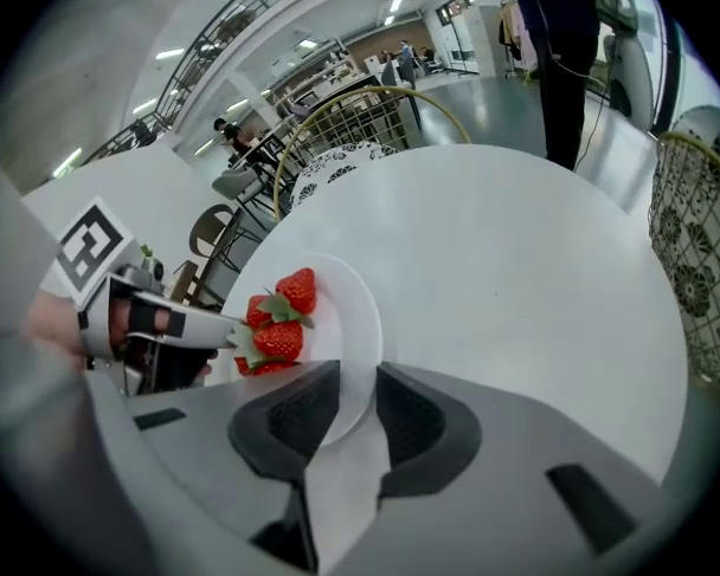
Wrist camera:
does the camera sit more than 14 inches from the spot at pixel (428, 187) nope
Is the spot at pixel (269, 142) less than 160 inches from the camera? yep
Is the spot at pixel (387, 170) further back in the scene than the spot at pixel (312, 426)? yep
